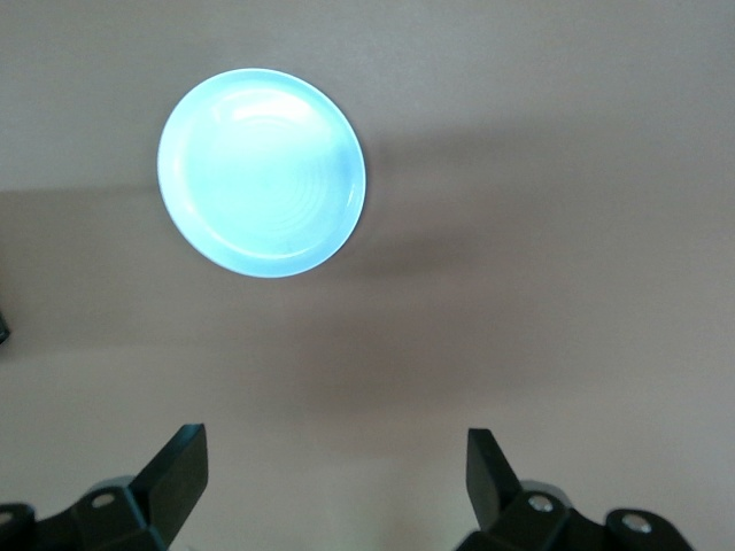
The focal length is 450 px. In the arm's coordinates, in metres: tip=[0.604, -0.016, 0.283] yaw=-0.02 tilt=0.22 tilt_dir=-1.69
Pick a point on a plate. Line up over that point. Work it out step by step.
Plate: at (261, 163)
Spot straight below the gripper: (362, 239)
Offset right in the image ≈ -0.093 m
Offset up in the image ≈ 0.075 m
Image right, in the arm's axes = (cos(yaw), sin(yaw)) = (cos(-0.02), sin(-0.02)) = (1.000, -0.020)
Image up, in the arm's axes = (-sin(yaw), cos(yaw)) = (0.020, 1.000)
Move = offset right × image right + offset up × image up = -0.093 × (1.000, -0.020) + 0.075 × (0.020, 1.000) = (-0.091, 0.077) m
New position = tip + move = (0.604, -0.016) + (-0.091, 0.077) = (0.513, 0.061) m
Length of the move = √((-0.091)² + 0.077²) = 0.119 m
Lined up to begin with (within 0.02 m)? 0.119 ≥ 0.02, so no
